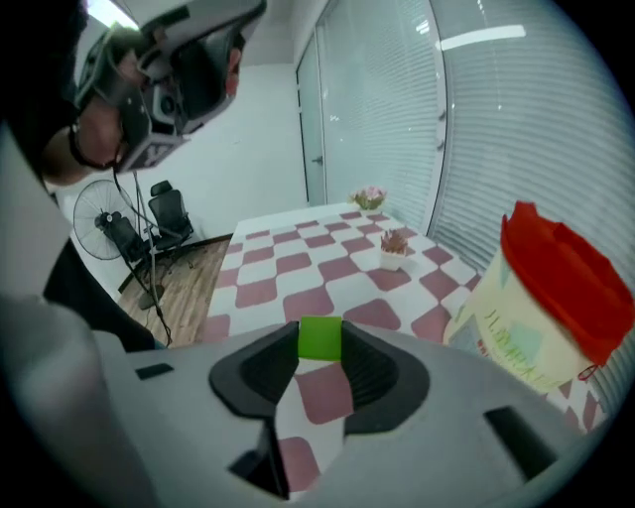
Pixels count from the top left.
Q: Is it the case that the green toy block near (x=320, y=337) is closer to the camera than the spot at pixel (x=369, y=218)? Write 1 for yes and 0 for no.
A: 1
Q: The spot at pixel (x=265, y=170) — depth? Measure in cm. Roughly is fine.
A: Somewhere near 205 centimeters.
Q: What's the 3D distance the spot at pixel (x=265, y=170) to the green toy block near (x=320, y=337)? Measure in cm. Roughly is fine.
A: My estimate is 247 centimeters.
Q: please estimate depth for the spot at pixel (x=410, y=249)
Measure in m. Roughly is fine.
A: About 0.37 meters from the camera.
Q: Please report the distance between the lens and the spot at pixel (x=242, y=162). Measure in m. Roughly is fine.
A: Estimated at 1.90 meters.
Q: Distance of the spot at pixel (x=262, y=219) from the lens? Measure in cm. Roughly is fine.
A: Somewhere near 63 centimeters.
